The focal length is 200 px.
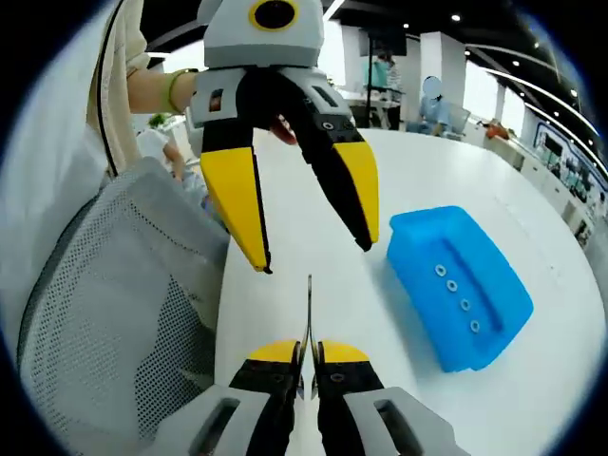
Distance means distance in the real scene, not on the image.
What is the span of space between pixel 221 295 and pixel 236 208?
164 millimetres

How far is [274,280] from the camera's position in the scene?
21.0 cm

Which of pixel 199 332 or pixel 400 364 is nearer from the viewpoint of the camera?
pixel 400 364

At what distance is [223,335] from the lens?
16.6 centimetres

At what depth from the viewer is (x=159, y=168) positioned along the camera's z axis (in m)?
0.176

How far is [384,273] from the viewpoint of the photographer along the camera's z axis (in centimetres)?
20.9

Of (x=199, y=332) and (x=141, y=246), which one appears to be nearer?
(x=141, y=246)

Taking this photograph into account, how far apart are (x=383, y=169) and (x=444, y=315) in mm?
333

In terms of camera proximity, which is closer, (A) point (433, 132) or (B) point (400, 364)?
(B) point (400, 364)

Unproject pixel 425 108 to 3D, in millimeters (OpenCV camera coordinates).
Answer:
(1195, -1362, 1429)

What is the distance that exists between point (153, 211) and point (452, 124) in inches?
92.71

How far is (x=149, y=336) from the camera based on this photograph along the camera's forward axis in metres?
0.138

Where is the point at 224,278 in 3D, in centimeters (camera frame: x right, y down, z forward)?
(-9.3, 4.0, 21.2)

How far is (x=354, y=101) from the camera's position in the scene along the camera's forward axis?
60.37 inches

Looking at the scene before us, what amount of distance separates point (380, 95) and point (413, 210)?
2.062m

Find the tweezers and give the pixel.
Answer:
[310,303]

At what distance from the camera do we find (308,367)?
5.80 inches

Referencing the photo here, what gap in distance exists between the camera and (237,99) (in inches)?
3.04
